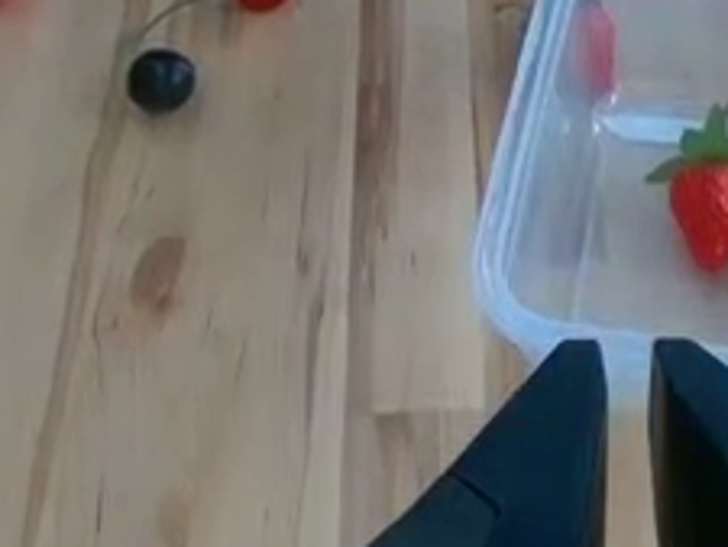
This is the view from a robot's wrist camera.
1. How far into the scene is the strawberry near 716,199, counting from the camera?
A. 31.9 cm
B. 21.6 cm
A.
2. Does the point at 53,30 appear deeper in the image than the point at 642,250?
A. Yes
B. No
A.
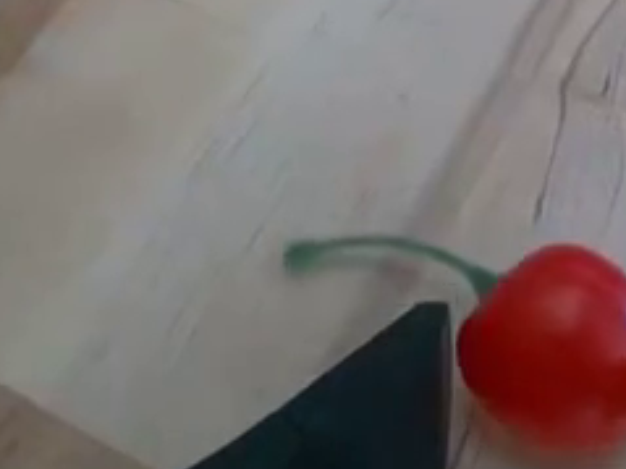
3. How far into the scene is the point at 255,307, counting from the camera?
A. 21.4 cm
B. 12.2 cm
B.
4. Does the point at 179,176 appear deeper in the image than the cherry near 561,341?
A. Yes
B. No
A.
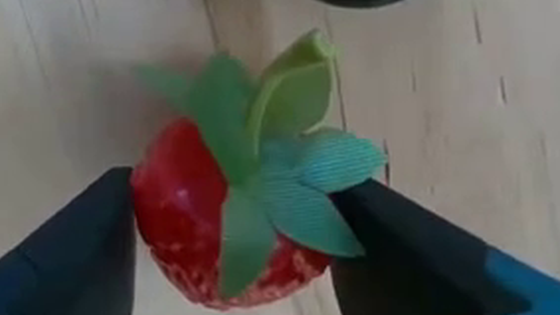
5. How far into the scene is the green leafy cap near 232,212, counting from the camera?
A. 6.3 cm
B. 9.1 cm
B.
